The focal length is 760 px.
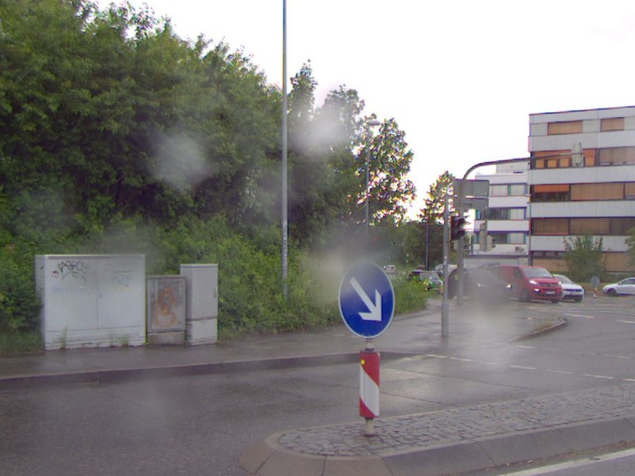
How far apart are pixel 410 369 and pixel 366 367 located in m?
0.35

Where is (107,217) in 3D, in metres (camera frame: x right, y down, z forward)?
(-4.63, -0.43, 16.48)

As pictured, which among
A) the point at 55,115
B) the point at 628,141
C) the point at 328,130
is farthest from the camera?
the point at 628,141

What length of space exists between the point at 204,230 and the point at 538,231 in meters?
62.8

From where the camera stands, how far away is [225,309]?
51.0 ft

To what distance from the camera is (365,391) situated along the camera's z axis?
6.09 metres

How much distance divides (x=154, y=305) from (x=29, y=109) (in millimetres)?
4923

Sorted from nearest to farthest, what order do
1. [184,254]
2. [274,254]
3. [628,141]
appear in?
[184,254]
[274,254]
[628,141]

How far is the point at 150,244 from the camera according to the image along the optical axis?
16789 millimetres

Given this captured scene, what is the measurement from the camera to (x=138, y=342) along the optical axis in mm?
13249

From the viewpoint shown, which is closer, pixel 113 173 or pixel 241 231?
pixel 113 173

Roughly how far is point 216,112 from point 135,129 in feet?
26.6

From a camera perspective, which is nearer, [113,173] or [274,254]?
[113,173]

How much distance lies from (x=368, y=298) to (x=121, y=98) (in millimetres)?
11120

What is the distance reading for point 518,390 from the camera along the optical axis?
9.57 m

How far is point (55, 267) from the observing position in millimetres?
12377

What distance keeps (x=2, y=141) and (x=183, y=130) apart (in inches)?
171

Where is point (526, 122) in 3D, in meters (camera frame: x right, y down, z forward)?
(20.77, -11.08, 77.74)

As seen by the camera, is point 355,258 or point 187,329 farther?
point 187,329

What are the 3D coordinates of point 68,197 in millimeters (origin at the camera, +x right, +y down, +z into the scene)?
(-5470, -838, 16396)

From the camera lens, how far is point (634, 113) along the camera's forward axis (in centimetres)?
7338

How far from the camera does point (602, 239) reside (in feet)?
244

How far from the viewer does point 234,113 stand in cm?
2141
